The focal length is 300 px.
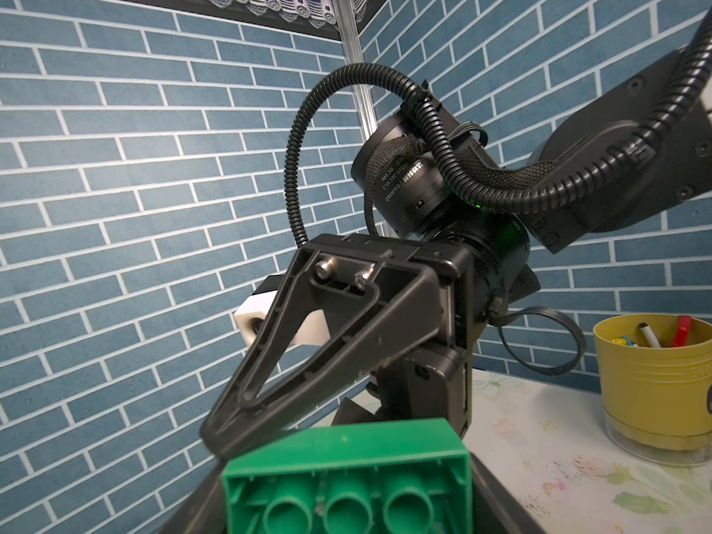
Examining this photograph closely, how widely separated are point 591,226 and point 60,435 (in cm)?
69.3

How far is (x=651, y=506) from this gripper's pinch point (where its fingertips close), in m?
0.47

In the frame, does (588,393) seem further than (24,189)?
Yes

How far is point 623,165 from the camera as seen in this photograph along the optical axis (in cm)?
12.8

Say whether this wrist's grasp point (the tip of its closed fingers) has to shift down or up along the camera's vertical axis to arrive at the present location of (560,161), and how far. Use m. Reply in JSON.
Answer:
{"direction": "up", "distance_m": 0.103}

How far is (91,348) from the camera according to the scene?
46.6cm

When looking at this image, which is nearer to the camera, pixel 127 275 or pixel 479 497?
pixel 479 497

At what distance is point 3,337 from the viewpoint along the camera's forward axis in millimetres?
410

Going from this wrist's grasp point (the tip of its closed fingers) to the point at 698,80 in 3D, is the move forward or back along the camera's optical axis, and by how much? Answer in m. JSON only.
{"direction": "forward", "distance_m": 0.029}

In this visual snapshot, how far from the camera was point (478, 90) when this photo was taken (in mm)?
610

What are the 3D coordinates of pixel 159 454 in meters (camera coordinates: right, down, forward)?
(-0.354, 0.316, 0.511)

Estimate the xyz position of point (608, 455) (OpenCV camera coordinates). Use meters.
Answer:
(0.350, 0.244, 0.409)

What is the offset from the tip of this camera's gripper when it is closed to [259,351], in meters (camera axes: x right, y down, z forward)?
(-0.036, -0.024, 0.025)

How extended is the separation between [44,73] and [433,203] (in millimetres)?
643

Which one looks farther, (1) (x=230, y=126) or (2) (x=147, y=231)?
(1) (x=230, y=126)

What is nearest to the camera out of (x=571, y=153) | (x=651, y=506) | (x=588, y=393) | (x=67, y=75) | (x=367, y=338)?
(x=367, y=338)

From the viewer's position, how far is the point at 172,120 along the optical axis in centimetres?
56.0

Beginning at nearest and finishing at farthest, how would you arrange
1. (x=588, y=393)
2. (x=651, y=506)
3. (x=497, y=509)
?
(x=497, y=509), (x=651, y=506), (x=588, y=393)

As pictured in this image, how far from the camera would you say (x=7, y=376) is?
1.341ft

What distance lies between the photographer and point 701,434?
0.36 metres

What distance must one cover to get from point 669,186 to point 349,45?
84.5cm

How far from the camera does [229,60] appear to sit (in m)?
0.63

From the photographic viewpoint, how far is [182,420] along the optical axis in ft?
1.76

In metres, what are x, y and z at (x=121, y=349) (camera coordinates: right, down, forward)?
(-0.397, 0.132, 0.489)

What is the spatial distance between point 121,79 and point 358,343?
2.163ft

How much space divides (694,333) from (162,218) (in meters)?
0.82

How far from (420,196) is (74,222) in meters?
0.57
